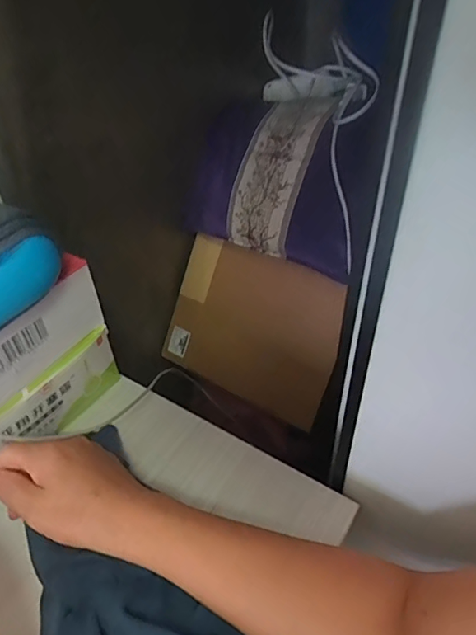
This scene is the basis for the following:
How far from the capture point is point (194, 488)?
0.433m

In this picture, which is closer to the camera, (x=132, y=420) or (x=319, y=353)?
(x=132, y=420)

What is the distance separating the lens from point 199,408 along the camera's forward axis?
2.125 ft

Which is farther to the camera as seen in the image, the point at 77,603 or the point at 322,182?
the point at 322,182

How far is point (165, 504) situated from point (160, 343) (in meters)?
0.385

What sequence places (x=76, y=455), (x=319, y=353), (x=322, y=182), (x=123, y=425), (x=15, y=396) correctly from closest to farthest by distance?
(x=76, y=455) < (x=15, y=396) < (x=123, y=425) < (x=322, y=182) < (x=319, y=353)

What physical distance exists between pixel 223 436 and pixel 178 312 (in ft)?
0.927

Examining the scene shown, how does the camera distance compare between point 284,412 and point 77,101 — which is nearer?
point 77,101

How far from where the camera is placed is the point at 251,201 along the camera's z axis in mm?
596

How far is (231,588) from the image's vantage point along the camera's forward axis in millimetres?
315

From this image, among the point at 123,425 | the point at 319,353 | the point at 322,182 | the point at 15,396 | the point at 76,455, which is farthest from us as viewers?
the point at 319,353

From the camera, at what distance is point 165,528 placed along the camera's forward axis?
32.5cm

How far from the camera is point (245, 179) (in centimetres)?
59.9

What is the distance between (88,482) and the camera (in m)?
0.326

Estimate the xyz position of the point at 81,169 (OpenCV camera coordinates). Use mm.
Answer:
(-160, -152, 489)

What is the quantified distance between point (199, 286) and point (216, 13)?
347mm

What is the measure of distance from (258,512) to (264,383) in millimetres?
243

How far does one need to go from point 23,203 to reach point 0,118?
0.076m

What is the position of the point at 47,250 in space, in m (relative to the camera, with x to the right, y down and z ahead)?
(-0.150, -0.053, 0.375)

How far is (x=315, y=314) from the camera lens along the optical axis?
0.598 m

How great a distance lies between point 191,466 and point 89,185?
0.307 m

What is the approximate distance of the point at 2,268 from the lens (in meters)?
0.356

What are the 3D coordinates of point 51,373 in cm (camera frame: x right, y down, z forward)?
(-17.0, 5.1, 43.4)
